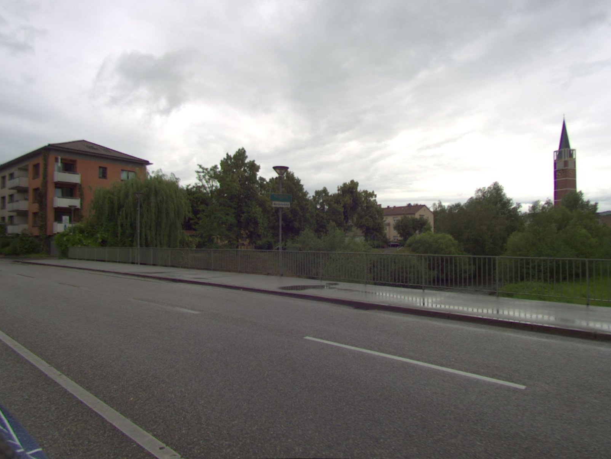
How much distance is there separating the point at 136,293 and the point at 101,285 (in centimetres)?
298

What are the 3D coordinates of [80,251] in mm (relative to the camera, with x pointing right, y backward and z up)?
(-17420, -29489, -1618)

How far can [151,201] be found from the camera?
34062 millimetres

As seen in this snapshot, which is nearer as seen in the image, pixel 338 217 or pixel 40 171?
pixel 40 171

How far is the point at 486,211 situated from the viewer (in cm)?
7091

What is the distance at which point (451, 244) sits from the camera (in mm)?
60477

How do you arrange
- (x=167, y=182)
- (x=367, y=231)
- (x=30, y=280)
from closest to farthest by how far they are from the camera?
(x=30, y=280) → (x=167, y=182) → (x=367, y=231)

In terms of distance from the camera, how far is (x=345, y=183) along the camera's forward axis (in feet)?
244

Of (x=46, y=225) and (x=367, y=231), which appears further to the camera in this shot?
(x=367, y=231)

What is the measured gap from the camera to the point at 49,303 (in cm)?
910

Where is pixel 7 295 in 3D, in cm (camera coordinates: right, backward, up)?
(-823, -1050, -177)

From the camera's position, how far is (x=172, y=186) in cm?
3728

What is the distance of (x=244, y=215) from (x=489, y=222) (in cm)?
4931

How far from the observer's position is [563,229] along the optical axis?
5878cm

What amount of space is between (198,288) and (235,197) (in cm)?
3645

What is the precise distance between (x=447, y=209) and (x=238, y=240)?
136 ft

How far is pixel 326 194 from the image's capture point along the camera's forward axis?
217 ft

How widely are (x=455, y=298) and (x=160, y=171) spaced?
118ft

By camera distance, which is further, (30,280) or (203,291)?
(30,280)

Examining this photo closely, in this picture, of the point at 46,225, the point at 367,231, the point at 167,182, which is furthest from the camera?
the point at 367,231

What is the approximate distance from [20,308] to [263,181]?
141 feet

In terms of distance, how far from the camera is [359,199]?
241 feet

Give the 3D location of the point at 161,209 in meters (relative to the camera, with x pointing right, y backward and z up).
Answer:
(-13.24, -35.01, 1.81)
